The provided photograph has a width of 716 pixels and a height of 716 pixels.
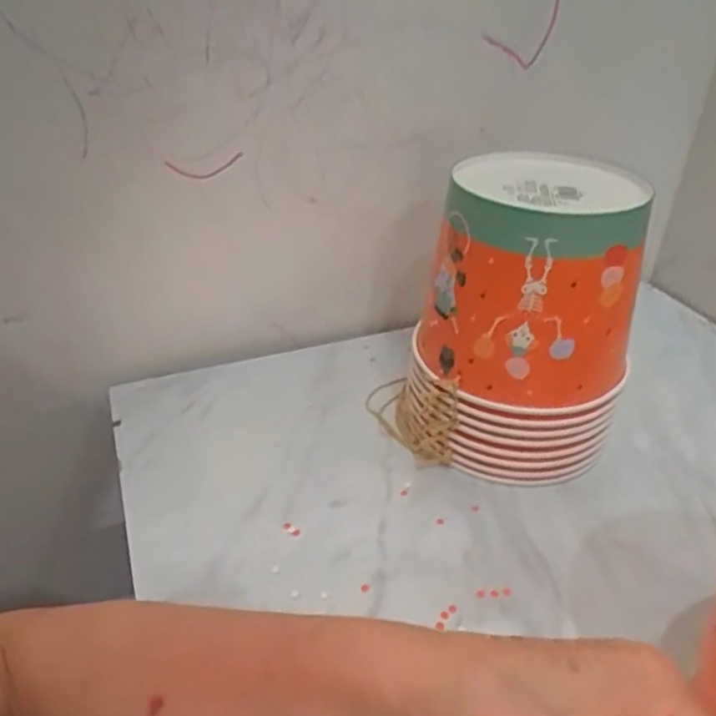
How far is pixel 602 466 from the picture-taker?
48.5 cm

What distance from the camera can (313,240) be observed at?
1.869 feet

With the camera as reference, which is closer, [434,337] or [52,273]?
[434,337]

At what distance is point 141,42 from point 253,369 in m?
0.275

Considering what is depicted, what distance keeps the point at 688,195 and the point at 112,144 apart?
573mm

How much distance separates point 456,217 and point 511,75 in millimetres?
217

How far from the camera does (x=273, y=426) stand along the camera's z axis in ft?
1.675

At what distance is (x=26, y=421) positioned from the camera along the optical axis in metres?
0.564

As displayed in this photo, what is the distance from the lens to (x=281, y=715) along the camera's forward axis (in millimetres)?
261

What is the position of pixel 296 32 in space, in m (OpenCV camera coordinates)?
(-0.045, -0.239, 0.466)

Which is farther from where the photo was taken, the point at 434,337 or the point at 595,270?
the point at 434,337

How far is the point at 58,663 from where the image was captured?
0.293m

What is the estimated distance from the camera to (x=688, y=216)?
0.680m

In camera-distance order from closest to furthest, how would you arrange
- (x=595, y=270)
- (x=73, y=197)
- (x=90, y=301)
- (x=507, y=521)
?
1. (x=595, y=270)
2. (x=507, y=521)
3. (x=73, y=197)
4. (x=90, y=301)

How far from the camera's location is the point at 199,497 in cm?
45.7

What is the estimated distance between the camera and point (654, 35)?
59.4 centimetres

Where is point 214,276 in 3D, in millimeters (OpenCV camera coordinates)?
(-128, -72, 563)

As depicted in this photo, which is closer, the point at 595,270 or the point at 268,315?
the point at 595,270

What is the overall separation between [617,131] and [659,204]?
0.110 m

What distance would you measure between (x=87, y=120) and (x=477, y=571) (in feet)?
1.387

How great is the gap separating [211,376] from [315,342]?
0.113 meters

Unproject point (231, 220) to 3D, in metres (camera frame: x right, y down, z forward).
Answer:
(-0.105, -0.114, 0.528)

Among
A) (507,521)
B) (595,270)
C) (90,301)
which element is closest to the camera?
(595,270)
